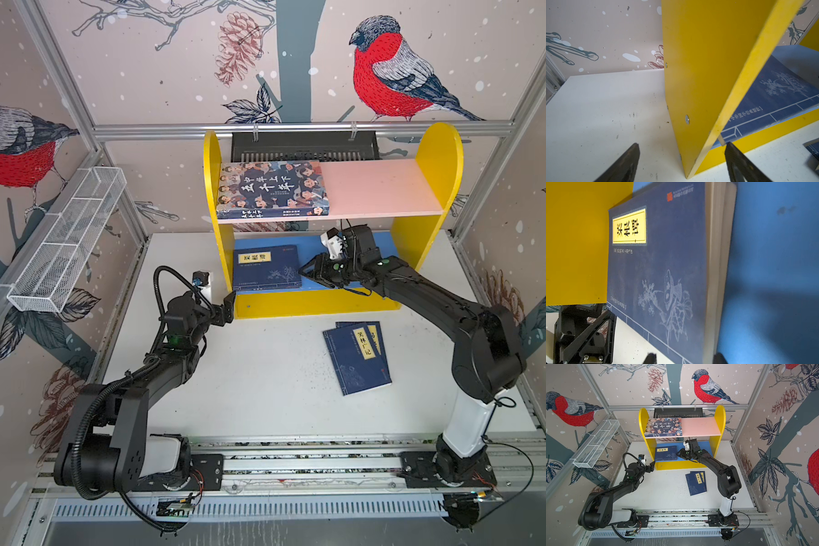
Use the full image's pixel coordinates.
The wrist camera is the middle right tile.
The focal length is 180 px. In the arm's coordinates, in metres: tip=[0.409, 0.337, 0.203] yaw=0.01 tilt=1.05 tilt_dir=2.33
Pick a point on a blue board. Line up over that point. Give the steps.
Blue board: pixel (813, 243)
Spot straight below the gripper: (715, 352)
Gap right in the picture ~ 0.058 m
Gap up in the picture ~ 0.056 m
Picture right, in the arm's axes = (cos(yaw), sin(yaw)) = (cos(0.01), sin(0.01)) = (1.000, 0.010)
Picture up, in the arm's axes = (-sin(yaw), cos(yaw)) = (-0.010, 1.000)
Move = gap right * picture right + gap up * picture up = 0.058 * (1.000, 0.010) + 0.056 * (-0.010, 1.000) = (0.057, 0.057) m
New position = tip + move = (0.409, 0.337) + (0.057, 0.057) = (0.466, 0.394) m
Distance to move = sqrt(0.057**2 + 0.057**2) = 0.081 m
Lined up before moving (within 0.02 m)? 0.081 >= 0.02, so no
